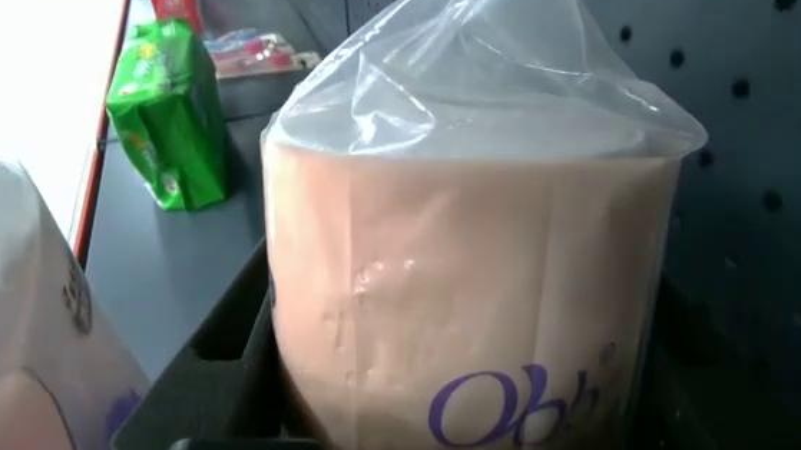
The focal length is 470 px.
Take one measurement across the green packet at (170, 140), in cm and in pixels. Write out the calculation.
Actual size: about 18.8 cm
Edges: (146, 24), (185, 208)
Size in the image = sqrt((185 - 146)^2 + (208 - 24)^2) = 188 px
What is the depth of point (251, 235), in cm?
42.1
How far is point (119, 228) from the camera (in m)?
0.425
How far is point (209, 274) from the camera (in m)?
0.385
